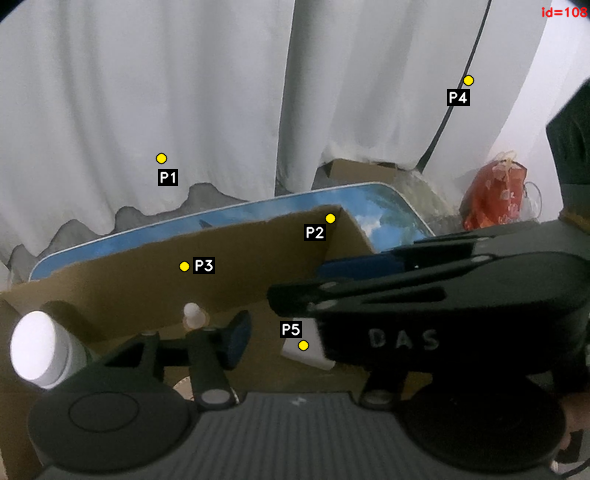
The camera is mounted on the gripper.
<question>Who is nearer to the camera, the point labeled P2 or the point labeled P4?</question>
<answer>the point labeled P2</answer>
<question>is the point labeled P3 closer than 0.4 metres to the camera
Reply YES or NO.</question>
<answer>YES</answer>
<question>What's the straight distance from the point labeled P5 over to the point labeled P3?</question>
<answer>about 0.12 metres</answer>
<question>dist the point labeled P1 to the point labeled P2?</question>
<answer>about 0.79 metres</answer>
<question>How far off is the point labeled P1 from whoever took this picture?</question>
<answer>about 0.79 metres</answer>
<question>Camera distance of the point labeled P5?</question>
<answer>about 0.23 metres</answer>
